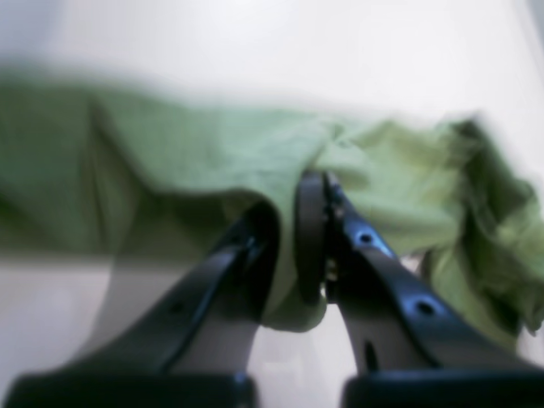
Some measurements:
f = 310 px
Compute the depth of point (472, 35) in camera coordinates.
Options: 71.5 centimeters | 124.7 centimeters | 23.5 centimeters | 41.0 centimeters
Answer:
41.0 centimeters
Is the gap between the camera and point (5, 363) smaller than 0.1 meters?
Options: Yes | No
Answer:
No
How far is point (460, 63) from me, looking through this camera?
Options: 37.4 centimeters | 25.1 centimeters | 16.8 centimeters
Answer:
37.4 centimeters
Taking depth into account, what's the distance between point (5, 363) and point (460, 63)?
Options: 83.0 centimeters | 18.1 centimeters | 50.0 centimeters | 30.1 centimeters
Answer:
50.0 centimeters
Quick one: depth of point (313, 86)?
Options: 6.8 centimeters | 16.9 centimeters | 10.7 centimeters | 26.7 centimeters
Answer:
26.7 centimeters
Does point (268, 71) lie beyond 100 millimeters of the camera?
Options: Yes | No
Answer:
Yes
